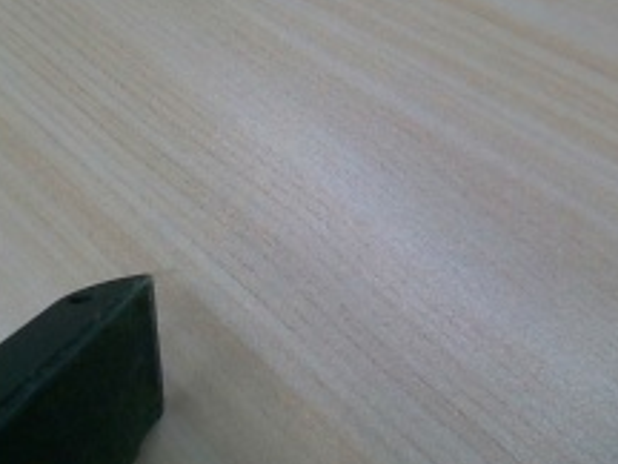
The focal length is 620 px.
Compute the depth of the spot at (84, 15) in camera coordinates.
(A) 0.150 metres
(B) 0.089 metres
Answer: A
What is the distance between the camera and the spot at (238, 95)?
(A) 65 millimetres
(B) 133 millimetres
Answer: B
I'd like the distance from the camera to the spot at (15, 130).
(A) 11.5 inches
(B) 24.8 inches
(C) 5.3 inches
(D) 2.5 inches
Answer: C
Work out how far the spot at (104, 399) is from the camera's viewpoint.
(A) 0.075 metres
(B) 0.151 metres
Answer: A
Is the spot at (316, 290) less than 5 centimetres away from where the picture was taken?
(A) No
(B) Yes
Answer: A
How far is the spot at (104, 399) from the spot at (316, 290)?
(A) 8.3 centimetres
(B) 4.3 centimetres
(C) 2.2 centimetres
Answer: B
